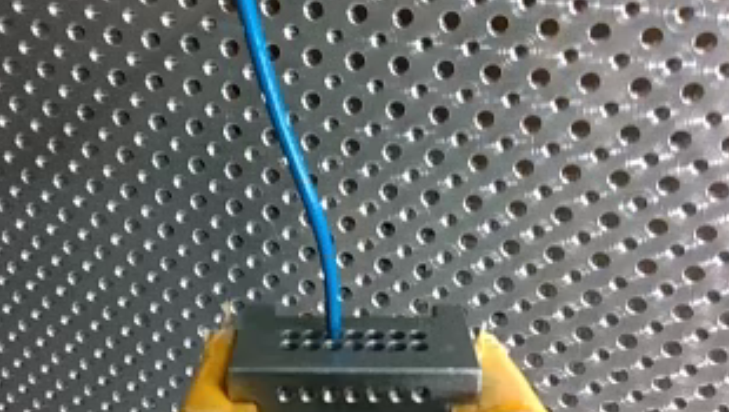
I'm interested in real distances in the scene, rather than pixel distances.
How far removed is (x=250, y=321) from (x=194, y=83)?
0.808 feet

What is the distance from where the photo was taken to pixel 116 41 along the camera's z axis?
34.8 cm

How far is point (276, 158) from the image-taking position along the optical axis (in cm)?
34.8

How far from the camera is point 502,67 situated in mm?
308

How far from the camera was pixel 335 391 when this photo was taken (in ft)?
0.368

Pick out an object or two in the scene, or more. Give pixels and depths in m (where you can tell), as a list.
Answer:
- grey connector [356, 361]: 0.113 m
- blue cable [297, 154]

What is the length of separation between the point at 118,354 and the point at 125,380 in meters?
0.019

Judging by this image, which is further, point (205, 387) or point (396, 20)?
point (396, 20)

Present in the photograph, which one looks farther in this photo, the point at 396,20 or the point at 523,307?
the point at 523,307

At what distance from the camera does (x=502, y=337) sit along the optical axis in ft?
1.166

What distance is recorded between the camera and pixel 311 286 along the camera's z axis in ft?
1.227

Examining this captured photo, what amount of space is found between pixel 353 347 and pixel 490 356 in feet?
0.082

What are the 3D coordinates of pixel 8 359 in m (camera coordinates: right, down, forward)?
(-0.227, 0.097, 0.441)

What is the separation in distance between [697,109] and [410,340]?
22.7 cm

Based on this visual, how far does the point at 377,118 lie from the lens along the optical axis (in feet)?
1.079

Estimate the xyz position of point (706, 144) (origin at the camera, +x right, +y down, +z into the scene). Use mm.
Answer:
(141, -25, 301)

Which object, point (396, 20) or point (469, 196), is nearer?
point (396, 20)

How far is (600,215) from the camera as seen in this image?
0.321 m
